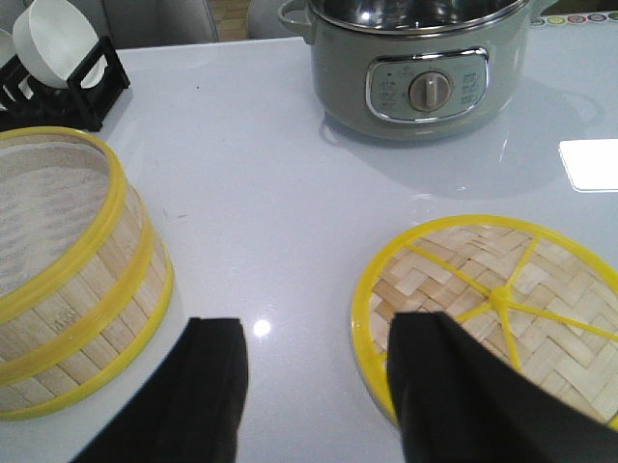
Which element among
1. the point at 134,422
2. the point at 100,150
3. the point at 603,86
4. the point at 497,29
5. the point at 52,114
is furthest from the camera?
the point at 52,114

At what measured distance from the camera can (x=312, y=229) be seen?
0.487 meters

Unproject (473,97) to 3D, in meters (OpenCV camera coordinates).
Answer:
(0.171, -0.125, 0.488)

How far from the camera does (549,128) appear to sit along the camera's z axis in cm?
54.7

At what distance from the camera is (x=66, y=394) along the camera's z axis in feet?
1.228

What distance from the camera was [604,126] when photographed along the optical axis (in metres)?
0.538

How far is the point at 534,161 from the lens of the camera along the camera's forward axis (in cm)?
51.3

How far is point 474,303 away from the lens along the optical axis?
0.362 meters

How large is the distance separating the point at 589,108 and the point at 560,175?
0.129 m

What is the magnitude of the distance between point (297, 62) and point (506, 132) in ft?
1.077

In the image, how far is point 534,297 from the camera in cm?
36.0

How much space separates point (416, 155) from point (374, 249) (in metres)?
0.145

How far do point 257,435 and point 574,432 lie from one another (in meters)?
0.324

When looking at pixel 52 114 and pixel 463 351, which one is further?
pixel 52 114

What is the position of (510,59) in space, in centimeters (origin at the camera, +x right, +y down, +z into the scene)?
(20.9, -16.5, 49.1)

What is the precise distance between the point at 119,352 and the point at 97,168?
16.1 cm

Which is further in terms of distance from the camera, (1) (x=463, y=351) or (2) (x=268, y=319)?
(2) (x=268, y=319)

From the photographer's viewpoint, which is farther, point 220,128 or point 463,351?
point 220,128

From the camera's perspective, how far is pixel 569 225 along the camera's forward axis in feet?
1.478

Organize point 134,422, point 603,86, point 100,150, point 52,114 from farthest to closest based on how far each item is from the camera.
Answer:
point 52,114, point 603,86, point 100,150, point 134,422

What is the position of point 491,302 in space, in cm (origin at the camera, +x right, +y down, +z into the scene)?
(13.8, 6.1, 35.7)

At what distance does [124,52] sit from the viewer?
2.668 ft

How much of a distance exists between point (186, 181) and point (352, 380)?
0.309 metres
